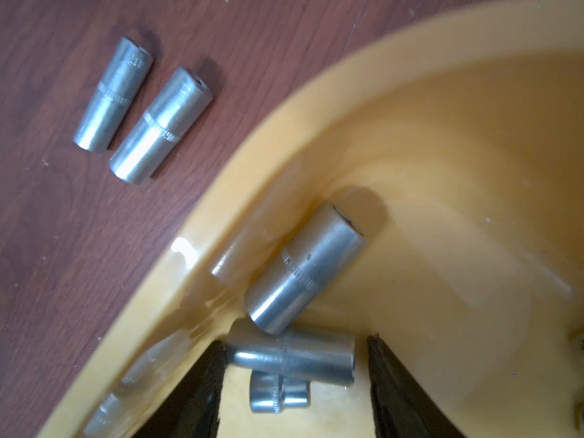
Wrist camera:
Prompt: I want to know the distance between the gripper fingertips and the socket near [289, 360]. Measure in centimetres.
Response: Looks like 0.8 centimetres.

